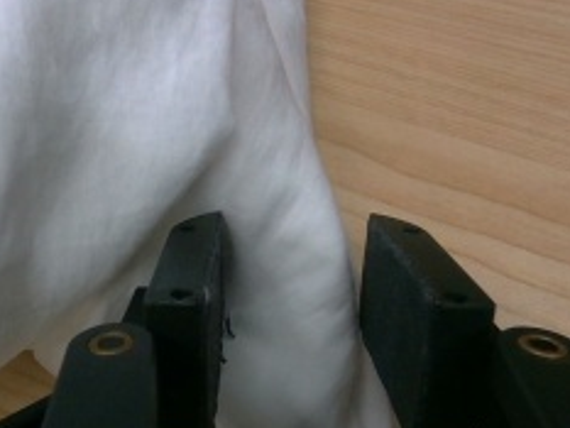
> So how far away from us is point x=37, y=96 in this picture? A rough figure will do. Don't use digits.
Ten centimetres.
> So how far away from us is point x=113, y=187 in this picture? A rough figure will do. Don't use digits.
Nine centimetres.
> So how far away from us is point x=89, y=91 in this picture? A rough figure will do. Don't use digits.
Ten centimetres.
